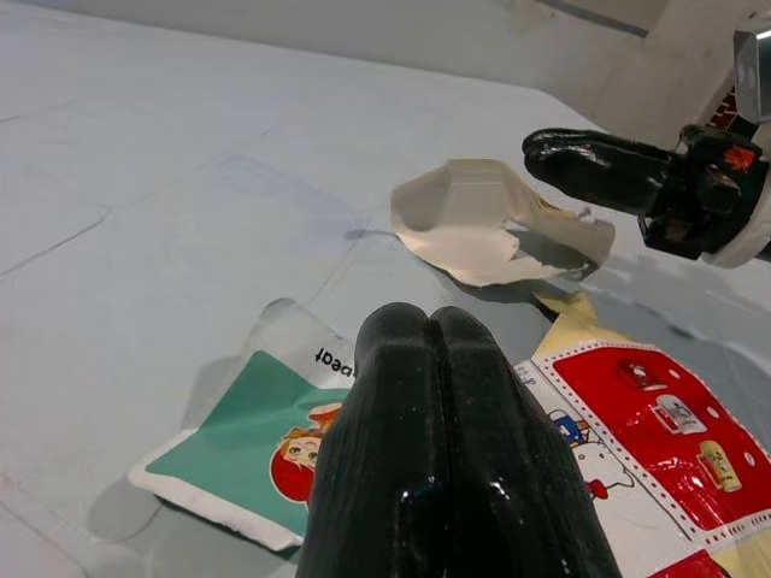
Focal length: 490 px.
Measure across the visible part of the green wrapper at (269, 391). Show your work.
Real size ≈ 7.9 cm
Endpoints: (208, 521), (308, 311)
Apparent size = √((308 − 208)² + (521 − 311)²) = 233 px
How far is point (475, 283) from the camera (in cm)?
26.8
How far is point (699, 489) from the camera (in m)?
0.170
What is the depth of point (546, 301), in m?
0.269
